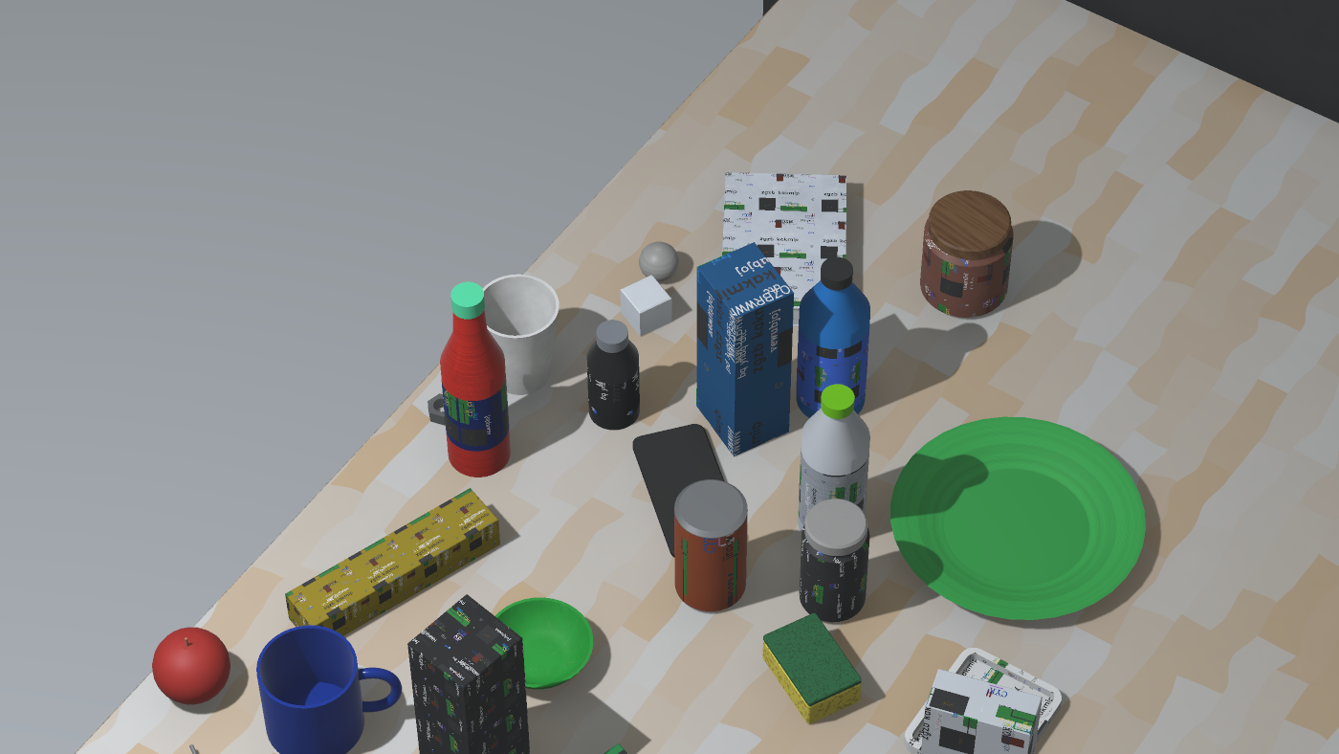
What's the spatial distance between the jar located at (966,254) and the spot at pixel (768,155)? Answer in m. Number only.
0.30
Next, the distance between the cup located at (522,328) and the box located at (396,565). Answer in m. Number only.
0.31
Range to the jar located at (966,254)? Answer in m. Number only.
3.32
Measure the straight-line distance from the spot at pixel (1075,576) to the spot at pixel (844,467). Answer in m. Number only.
0.25
the camera and the spot at pixel (1075,576) more than 2 meters apart? Answer yes or no.
Yes
Can you tell how far the spot at pixel (452,388) is from the camera? Answer in m. Number only.
3.18
